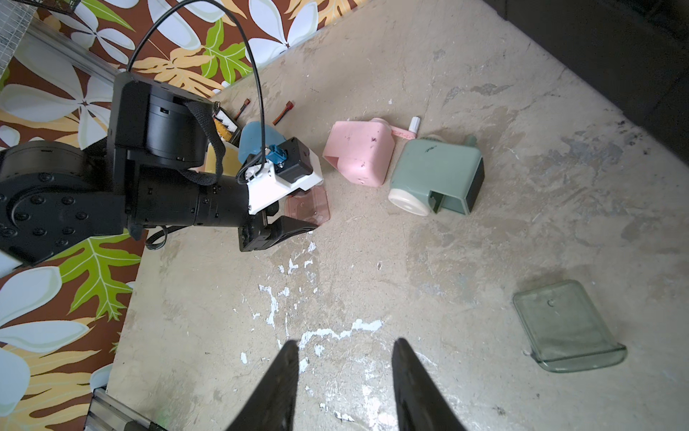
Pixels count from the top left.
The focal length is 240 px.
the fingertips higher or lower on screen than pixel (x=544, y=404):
higher
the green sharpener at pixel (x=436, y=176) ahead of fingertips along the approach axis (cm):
16
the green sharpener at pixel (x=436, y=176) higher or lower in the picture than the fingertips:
higher
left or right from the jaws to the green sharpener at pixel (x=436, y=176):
right
